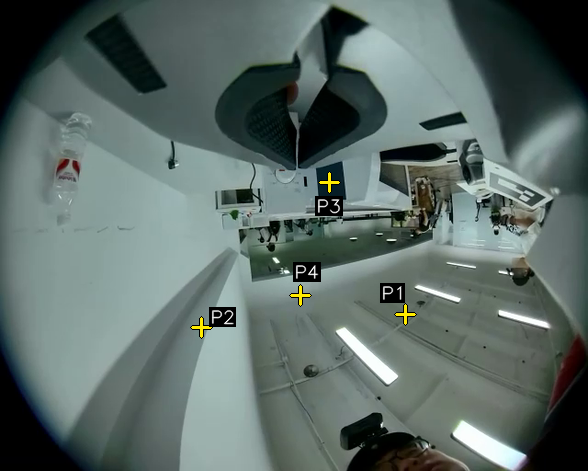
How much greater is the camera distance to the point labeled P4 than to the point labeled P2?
2.46 m more distance.
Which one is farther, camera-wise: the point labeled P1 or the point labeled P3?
It's the point labeled P1.
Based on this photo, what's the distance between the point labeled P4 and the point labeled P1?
Around 2.72 m, point to point.
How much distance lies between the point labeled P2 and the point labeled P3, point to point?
It comes to 0.81 m.
